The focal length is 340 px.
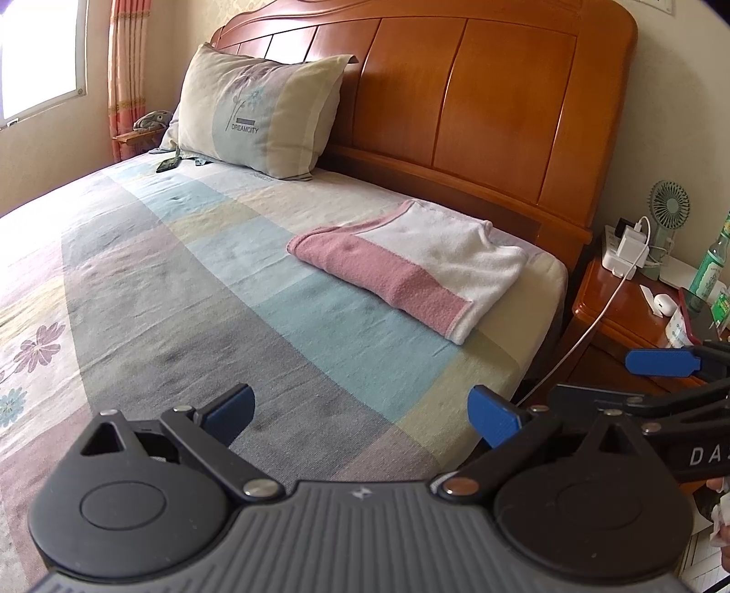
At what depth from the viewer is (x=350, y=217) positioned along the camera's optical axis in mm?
637

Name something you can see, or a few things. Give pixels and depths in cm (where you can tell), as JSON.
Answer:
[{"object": "dark remote", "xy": [168, 165], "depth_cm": 98.5}, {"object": "pillow", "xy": [260, 114], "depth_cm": 73.1}, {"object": "bed", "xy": [183, 292], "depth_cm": 43.4}, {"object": "pink band", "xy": [411, 267]}, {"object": "wooden headboard", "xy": [493, 105], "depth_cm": 56.1}, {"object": "nightstand", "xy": [634, 310], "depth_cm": 41.9}]

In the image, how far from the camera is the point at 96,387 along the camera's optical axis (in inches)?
11.47

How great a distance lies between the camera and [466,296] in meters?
0.40

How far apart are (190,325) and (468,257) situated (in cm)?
38.7

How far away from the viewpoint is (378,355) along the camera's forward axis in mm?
370

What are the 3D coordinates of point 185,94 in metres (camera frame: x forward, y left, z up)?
(0.847, 0.580, 0.698)

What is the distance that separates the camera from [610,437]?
7.3cm

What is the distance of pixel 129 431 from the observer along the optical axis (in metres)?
0.07

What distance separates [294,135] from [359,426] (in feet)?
2.33

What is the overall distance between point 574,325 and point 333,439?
0.39m

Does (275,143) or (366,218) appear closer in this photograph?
(366,218)

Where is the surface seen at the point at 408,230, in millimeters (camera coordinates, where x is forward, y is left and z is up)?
(516, -73, 118)

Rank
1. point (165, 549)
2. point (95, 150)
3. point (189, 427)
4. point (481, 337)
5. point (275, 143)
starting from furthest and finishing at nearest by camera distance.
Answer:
1. point (95, 150)
2. point (275, 143)
3. point (481, 337)
4. point (189, 427)
5. point (165, 549)

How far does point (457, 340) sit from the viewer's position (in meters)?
0.37

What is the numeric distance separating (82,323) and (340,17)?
3.332 ft

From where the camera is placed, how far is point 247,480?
0.06 metres

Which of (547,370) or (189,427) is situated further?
(547,370)
